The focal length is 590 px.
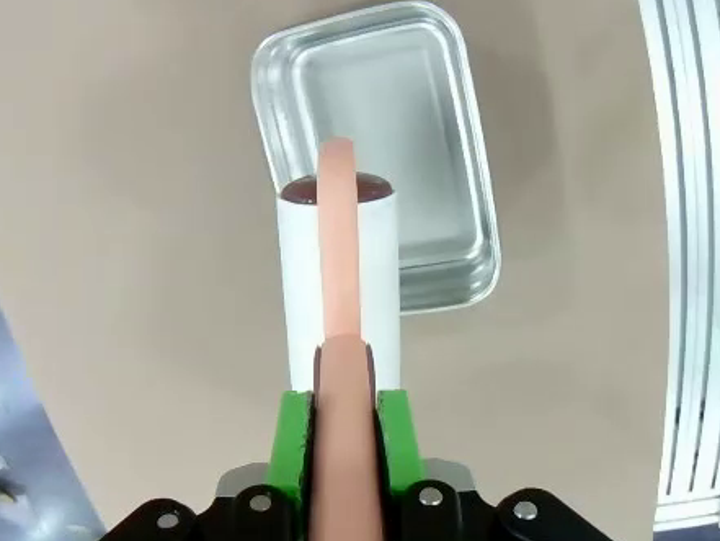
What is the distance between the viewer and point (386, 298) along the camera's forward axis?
0.635 ft

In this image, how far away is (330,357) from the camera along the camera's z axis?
5.91 inches

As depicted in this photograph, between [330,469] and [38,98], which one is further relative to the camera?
[38,98]

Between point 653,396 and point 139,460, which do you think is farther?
point 139,460

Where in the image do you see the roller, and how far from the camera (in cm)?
(337, 278), 16.1 cm

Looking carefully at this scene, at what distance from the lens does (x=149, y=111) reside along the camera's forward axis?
414 millimetres

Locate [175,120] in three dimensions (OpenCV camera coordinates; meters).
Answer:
(-0.135, -0.111, 0.412)

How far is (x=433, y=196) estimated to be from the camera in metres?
0.397

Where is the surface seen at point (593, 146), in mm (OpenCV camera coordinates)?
(153, -81, 363)

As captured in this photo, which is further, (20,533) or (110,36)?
(20,533)

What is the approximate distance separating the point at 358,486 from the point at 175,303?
0.384 m

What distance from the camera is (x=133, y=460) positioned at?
54.9 centimetres

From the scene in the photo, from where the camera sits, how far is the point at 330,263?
0.162 m

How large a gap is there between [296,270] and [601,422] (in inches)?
13.64

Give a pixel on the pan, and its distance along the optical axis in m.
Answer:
(381, 146), 0.391 m

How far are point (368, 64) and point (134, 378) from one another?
342 millimetres

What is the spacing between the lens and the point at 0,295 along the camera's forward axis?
1.672ft

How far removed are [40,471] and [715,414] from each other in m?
1.963

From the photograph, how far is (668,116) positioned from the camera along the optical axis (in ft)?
1.554
